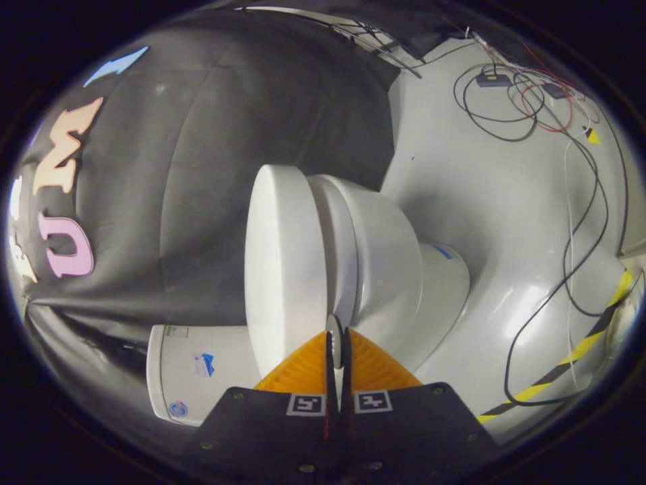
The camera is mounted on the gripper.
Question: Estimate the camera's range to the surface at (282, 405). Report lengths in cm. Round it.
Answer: That's 6 cm.

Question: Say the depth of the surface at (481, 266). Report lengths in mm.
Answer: The camera is 303 mm from the surface at (481, 266).

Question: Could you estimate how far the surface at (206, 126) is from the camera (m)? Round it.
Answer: It's about 0.45 m away.

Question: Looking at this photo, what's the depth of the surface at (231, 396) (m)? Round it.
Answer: About 0.06 m.

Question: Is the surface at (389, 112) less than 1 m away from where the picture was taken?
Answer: yep

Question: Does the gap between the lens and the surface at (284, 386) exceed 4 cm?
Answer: yep

